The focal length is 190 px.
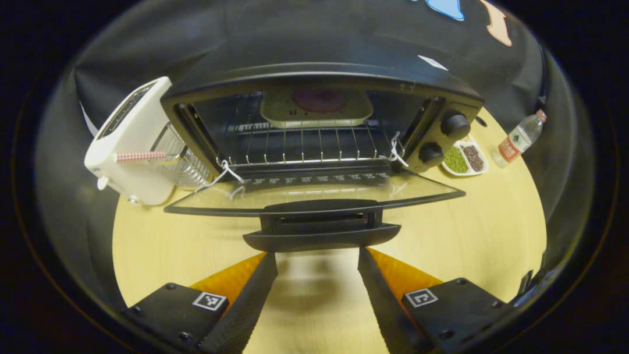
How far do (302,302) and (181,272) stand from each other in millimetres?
183

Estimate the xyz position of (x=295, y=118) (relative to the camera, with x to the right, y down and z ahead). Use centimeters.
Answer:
(-2.6, -9.1, 24.2)

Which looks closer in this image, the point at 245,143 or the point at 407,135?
the point at 407,135

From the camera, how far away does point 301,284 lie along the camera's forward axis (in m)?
0.19

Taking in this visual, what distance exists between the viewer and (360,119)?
0.24 meters

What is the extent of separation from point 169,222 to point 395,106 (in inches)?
15.79

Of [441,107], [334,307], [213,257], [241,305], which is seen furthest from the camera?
[213,257]

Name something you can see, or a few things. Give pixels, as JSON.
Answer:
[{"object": "wire basket", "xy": [190, 167]}, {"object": "door handle", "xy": [321, 232]}, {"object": "wire rack", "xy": [304, 147]}, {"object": "black electric oven", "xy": [318, 83]}, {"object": "water bottle", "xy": [516, 135]}]

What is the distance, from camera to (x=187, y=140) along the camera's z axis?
0.520ft

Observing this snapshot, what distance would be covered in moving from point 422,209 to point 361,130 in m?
0.16

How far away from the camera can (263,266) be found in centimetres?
11.5

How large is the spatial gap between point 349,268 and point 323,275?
1.36 inches

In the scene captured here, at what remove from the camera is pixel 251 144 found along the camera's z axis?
24.6cm

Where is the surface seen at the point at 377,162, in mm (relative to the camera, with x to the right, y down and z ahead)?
(85, -21, 238)

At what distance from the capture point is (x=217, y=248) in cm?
21.3

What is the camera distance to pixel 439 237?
8.63 inches

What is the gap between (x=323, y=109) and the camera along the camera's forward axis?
0.830 ft
